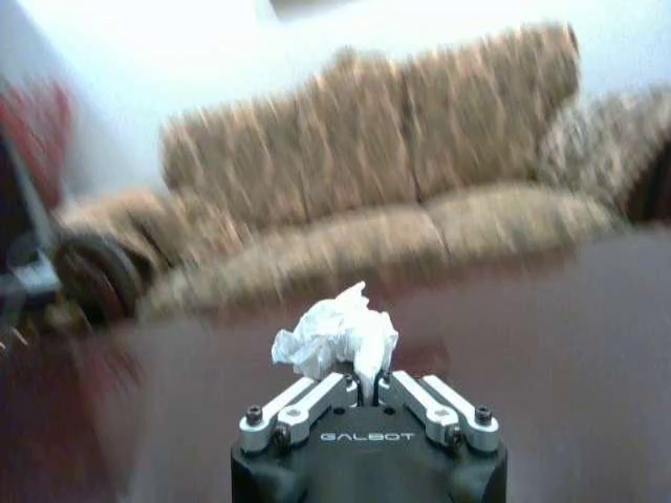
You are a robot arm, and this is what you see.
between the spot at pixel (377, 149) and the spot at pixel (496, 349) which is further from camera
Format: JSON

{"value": "spot at pixel (377, 149)"}

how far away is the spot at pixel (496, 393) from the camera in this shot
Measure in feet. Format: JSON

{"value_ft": 1.2}

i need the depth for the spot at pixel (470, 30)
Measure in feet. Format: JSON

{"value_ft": 5.8}

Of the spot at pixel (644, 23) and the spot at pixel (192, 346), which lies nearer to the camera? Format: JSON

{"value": "spot at pixel (192, 346)"}

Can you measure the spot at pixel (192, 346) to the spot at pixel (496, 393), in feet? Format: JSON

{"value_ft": 1.8}

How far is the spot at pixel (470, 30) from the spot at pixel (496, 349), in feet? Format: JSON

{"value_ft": 5.6}

